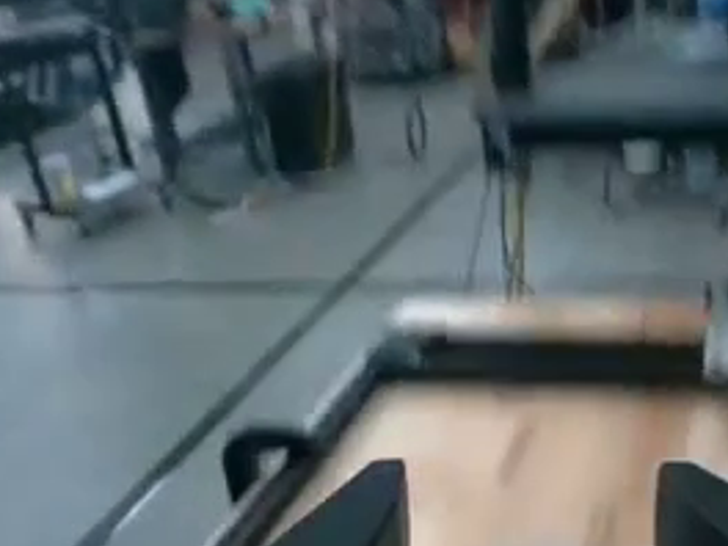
Find the distance between pixel 354,263 and the camera. Use metres. Number only.

3.47

Judging by depth only, is pixel 412,180 nearer to the viewer than pixel 114,417? Answer yes or no.

No.

quick check: pixel 213,406 or pixel 335,64 closer to cam?

pixel 213,406

